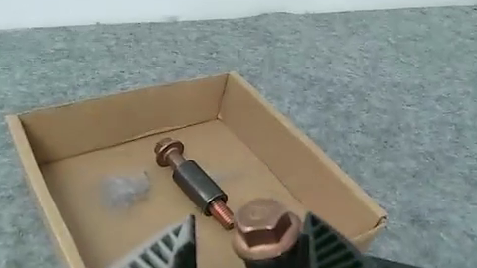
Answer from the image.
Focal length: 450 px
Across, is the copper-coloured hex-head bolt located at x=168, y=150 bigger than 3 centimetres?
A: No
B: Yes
A: No
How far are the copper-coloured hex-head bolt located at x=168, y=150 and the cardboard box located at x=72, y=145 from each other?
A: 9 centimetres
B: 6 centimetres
B: 6 centimetres
